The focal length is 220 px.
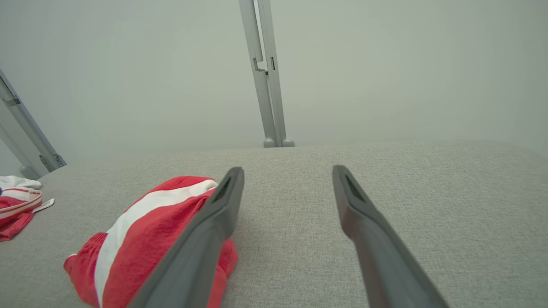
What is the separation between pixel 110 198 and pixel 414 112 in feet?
2.46

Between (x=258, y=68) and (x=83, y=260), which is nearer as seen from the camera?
(x=83, y=260)

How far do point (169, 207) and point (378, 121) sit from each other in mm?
636

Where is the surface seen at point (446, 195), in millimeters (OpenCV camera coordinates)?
(220, 53, 277)

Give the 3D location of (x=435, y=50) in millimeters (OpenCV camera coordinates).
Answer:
(408, -261, 547)

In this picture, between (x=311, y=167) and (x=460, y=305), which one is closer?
(x=460, y=305)

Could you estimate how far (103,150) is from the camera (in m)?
0.94

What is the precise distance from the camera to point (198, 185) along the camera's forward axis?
262mm

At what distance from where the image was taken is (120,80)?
0.76 metres

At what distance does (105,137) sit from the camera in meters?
0.90

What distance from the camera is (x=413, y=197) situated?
28.3 centimetres

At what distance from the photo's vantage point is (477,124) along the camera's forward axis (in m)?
0.62

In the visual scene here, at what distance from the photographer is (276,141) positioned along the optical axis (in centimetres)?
77.1

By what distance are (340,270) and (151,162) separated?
1.397ft

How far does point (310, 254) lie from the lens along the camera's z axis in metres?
0.24

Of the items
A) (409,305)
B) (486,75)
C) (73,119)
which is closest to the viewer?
(409,305)

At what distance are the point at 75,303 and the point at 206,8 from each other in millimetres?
663

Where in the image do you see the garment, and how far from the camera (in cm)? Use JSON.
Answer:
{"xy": [144, 233], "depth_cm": 17.7}
